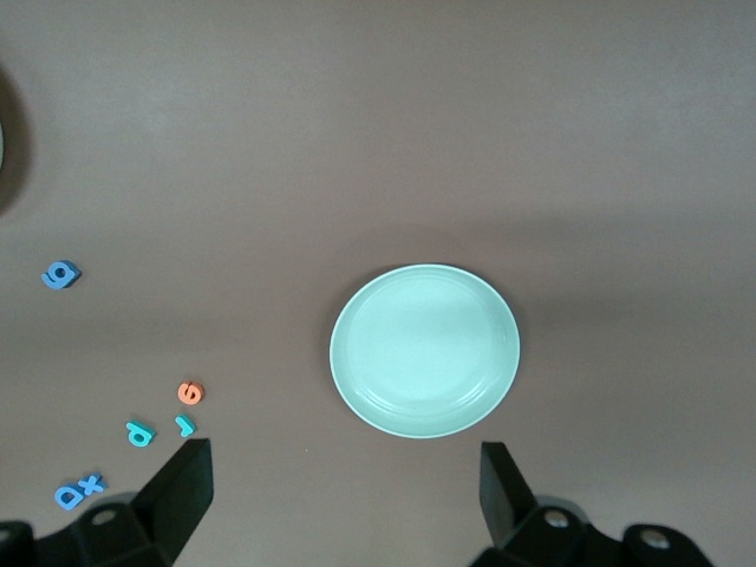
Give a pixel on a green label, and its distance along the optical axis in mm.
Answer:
not in the image
